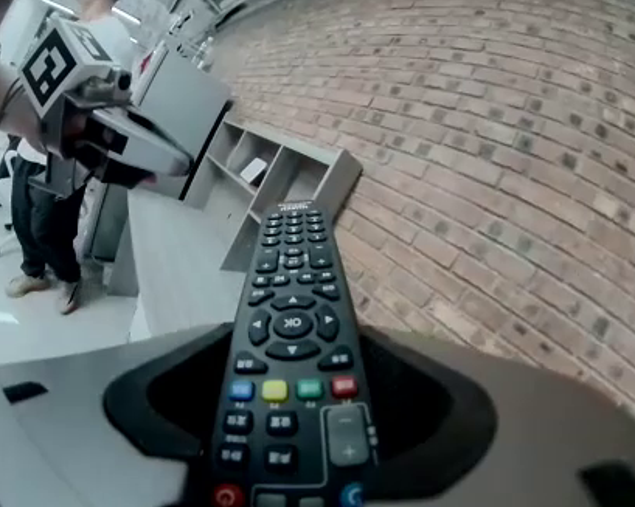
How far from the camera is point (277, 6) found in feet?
4.234

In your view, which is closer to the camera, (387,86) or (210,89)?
(387,86)

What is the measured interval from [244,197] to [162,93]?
877 mm

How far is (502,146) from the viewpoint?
0.483 m

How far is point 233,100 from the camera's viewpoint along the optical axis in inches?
54.55

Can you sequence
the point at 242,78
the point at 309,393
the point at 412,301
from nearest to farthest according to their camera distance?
the point at 309,393
the point at 412,301
the point at 242,78

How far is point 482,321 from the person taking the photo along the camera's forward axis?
1.639 feet

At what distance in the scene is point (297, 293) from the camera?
0.114 metres

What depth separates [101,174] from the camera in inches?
7.51

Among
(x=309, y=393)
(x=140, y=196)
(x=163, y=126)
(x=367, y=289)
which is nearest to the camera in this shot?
(x=309, y=393)

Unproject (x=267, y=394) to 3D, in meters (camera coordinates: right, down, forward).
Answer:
(-0.017, 0.053, 0.081)

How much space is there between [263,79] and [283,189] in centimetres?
91.4

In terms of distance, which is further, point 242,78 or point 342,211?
point 242,78

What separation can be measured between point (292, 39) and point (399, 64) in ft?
2.900

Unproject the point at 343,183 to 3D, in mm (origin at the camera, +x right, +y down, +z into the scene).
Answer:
(85, -218, 708)

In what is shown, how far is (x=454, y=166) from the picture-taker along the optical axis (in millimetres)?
562

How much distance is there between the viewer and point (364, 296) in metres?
0.692

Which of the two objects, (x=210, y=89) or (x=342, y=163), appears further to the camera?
(x=210, y=89)

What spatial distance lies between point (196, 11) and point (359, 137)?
3253mm

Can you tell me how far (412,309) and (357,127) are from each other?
0.623 metres

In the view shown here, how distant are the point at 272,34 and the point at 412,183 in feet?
5.343

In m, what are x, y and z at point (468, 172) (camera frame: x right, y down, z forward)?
(0.403, -0.199, 0.539)

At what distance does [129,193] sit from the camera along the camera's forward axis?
942 millimetres
